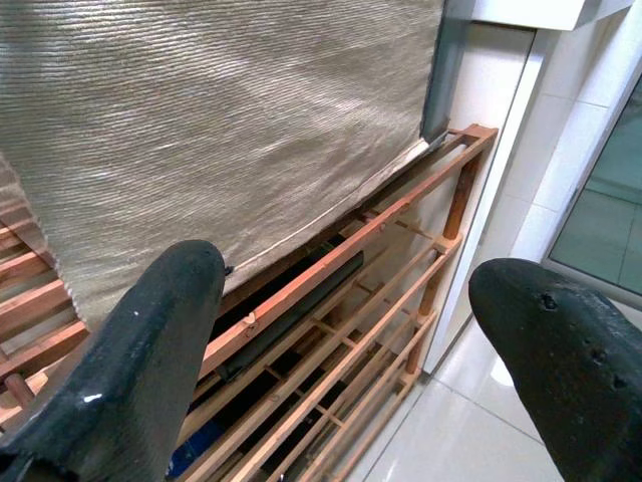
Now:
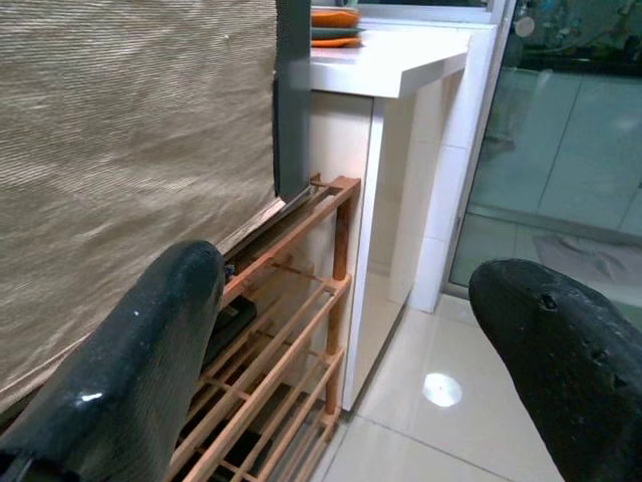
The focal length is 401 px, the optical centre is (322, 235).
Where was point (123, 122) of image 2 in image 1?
[313, 19]
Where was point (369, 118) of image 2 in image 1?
[525, 57]
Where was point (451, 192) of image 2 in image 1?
[577, 157]
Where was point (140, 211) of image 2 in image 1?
[311, 131]
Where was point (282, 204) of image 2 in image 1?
[424, 146]
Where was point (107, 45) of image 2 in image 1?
out of view
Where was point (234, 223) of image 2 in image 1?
[383, 160]
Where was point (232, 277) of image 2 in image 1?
[369, 220]
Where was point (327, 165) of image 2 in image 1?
[459, 110]
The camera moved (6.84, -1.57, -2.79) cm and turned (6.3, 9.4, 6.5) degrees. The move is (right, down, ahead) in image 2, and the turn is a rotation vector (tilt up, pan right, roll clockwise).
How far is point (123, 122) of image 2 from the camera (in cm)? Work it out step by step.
In image 1: (313, 19)
Lens distortion: small
Corrected for the turn = (313, 19) rotated by (-6.3, -9.4, -6.5) degrees = (227, 75)
Disparity in x = 227 − 123 = 104 px
Pixels from centre = 227 − 322 = -95 px
Depth = (focal length × move right − pixels from centre × move ahead) / disparity = (401 × 6.84 − (-95) × (-2.79)) / 104 = (2742.84 − 265.05) / 104 = 2477.79 / 104 = 23.8 cm
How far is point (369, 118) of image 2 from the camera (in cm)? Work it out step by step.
In image 1: (525, 57)
Lens distortion: small
Corrected for the turn = (525, 57) rotated by (-6.3, -9.4, -6.5) degrees = (425, 100)
Disparity in x = 425 − 369 = 56 px
Pixels from centre = 425 − 322 = 103 px
Depth = (focal length × move right − pixels from centre × move ahead) / disparity = (401 × 6.84 − 103 × (-2.79)) / 56 = (2742.84 − (-287.37)) / 56 = 3030.21 / 56 = 54.1 cm
